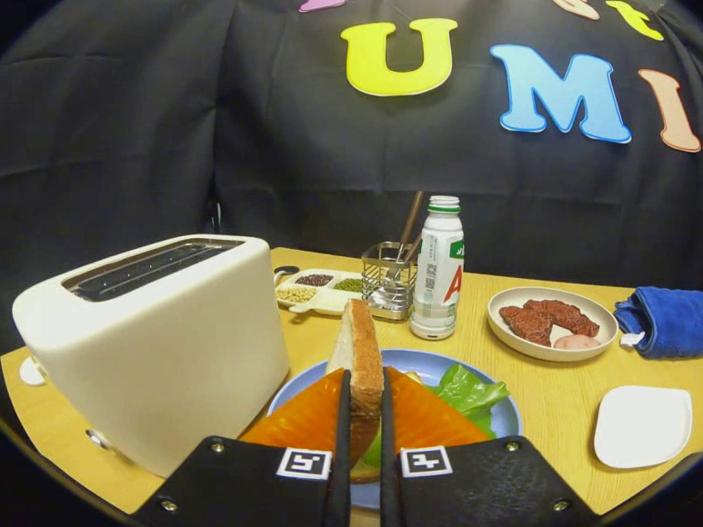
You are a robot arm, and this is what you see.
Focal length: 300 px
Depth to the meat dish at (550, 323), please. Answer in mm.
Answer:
353 mm.
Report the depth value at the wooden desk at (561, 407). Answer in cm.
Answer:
21.7 cm.
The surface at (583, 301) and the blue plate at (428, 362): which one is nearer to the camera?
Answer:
The blue plate at (428, 362).
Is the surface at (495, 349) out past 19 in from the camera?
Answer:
No.
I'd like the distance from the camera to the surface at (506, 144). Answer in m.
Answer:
0.564 m.
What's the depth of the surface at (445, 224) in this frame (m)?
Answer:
0.336 m.
